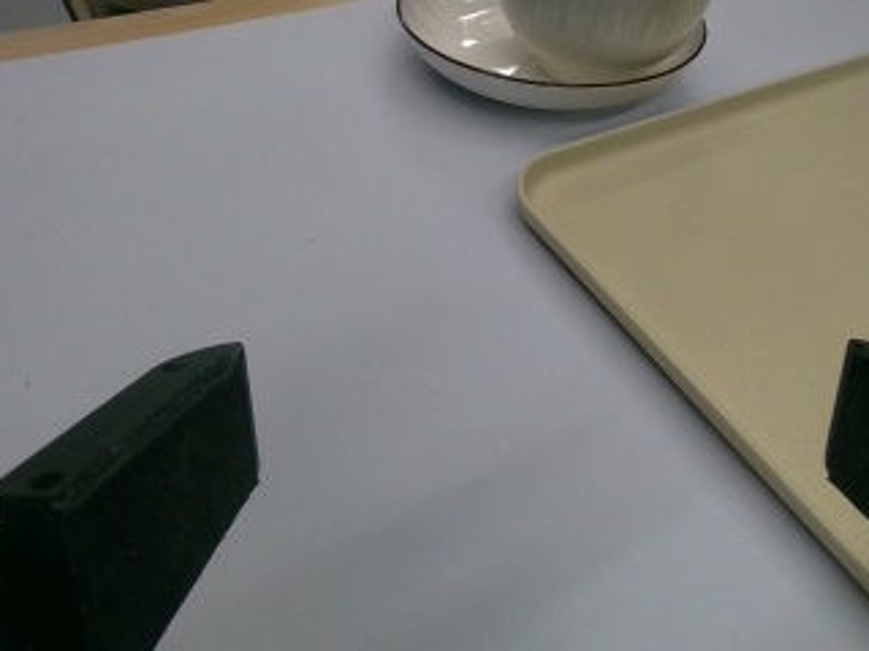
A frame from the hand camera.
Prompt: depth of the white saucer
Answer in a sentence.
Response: The estimated depth of the white saucer from the camera is 14.1 inches.

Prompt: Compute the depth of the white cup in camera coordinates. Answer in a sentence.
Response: In this image, the depth of the white cup is roughly 11.2 inches.

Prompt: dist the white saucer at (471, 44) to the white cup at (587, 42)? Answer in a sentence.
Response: The distance separating the white saucer at (471, 44) and the white cup at (587, 42) is roughly 3.9 inches.

